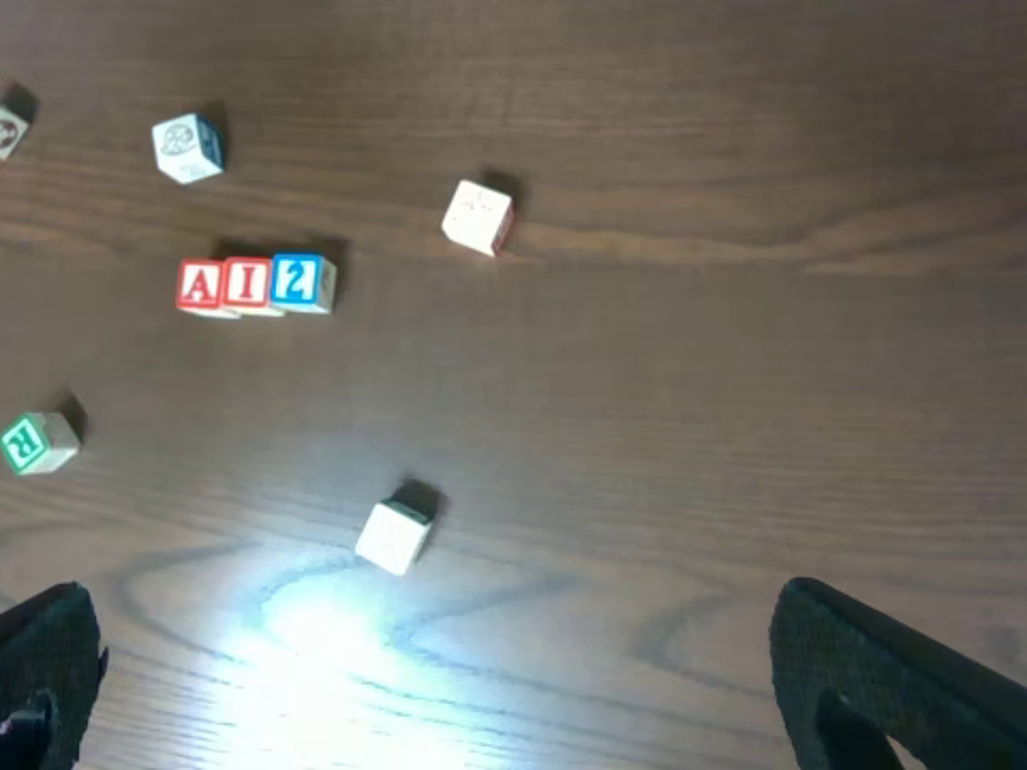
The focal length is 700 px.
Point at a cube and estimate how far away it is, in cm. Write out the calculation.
Location: (480, 212)
Endpoints: (449, 205), (508, 229)
Span in the image = √((508 - 449)² + (229 - 205)²) = 64 px
Actual span ≈ 3.6 cm
Distance from the camera = focal length × actual span / span in the image = 700 × 3.6 / 64 = 39.4 cm
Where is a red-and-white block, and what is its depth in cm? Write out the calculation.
Location: (200, 300)
Endpoints: (207, 262), (207, 315)
Span in the image = 315 - 262 = 53 px
Actual span ≈ 3.2 cm
Distance from the camera = focal length × actual span / span in the image = 700 × 3.2 / 53 = 42.3 cm
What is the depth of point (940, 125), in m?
0.369
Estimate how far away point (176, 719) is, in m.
0.434
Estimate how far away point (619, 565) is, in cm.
38.7
